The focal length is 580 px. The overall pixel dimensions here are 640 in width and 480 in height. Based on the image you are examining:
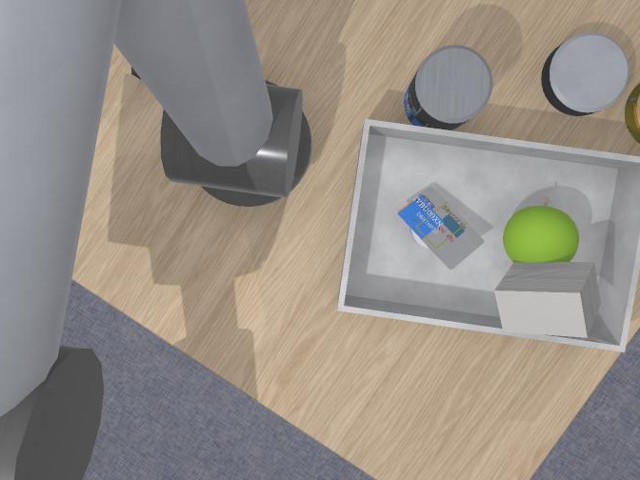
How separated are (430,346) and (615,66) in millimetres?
367

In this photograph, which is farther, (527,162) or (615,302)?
(527,162)

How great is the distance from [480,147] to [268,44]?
0.267 meters

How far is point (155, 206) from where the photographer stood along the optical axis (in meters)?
0.678

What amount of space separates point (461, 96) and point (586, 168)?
0.673 ft

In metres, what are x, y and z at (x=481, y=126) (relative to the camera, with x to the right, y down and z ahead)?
(0.184, -0.130, 0.658)

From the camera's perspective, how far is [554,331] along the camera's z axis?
551 mm

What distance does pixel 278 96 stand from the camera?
534 millimetres

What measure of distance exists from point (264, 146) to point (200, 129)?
99mm

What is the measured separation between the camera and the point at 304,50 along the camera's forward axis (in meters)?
0.660

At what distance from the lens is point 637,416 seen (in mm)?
1386

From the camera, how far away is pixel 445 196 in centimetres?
66.2

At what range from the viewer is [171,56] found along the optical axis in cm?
31.2

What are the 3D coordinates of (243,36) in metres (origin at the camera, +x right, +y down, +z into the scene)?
(-0.046, -0.123, 0.349)

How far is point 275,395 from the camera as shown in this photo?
27.08 inches

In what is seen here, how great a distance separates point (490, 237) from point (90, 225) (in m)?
0.468

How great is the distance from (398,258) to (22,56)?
520 millimetres

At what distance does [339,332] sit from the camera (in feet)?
2.231

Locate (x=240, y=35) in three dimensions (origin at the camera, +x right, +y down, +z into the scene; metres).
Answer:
(-0.047, -0.121, 0.343)
